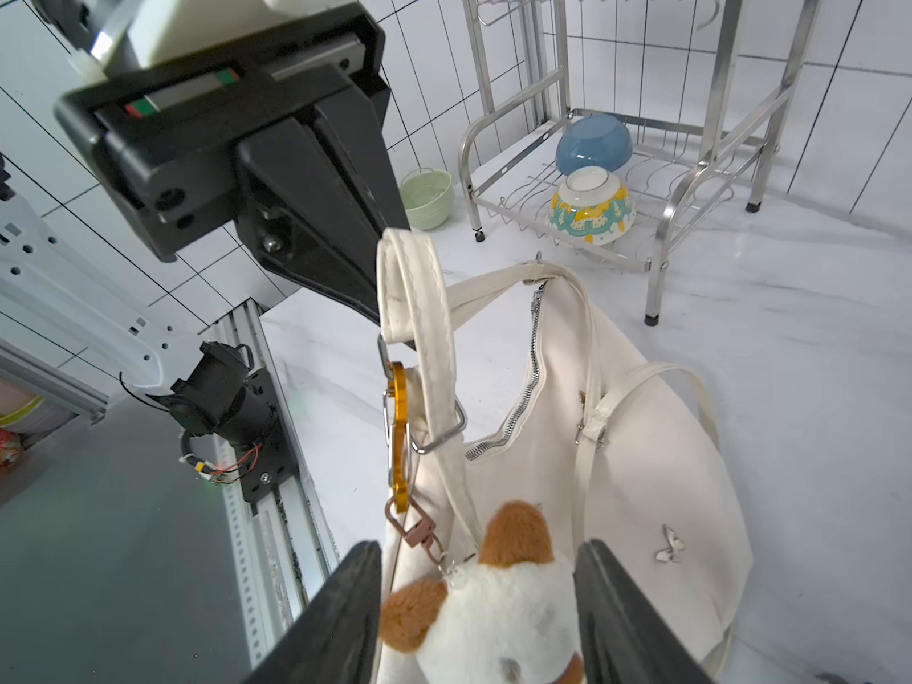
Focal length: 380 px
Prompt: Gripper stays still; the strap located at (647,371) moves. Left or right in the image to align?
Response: Left.

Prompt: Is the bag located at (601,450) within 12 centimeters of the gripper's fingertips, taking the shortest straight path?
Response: No.

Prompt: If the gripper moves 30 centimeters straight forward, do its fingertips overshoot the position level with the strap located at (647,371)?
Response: Yes.

